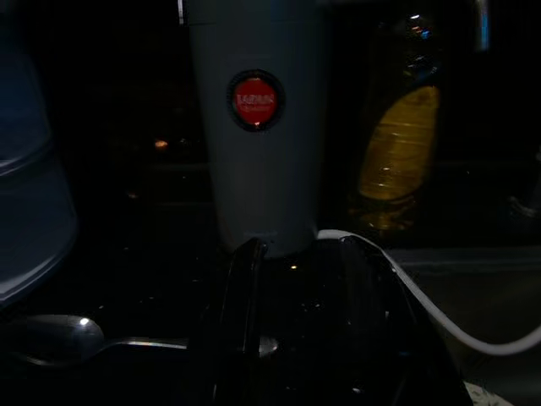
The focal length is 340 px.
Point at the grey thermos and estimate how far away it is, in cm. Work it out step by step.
Pixel: (254, 127)
Edge pixels: (204, 128), (323, 128)
Apparent size = 323 - 204 = 119 px
Physical size ≈ 10.3 cm
Distance = focal length · physical size / apparent size = 340 · 10.3 / 119 = 29.4 cm
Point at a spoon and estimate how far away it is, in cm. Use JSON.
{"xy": [51, 337], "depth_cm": 24.9}
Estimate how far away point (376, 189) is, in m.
0.40
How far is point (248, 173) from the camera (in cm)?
29.8
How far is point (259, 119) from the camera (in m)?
0.27
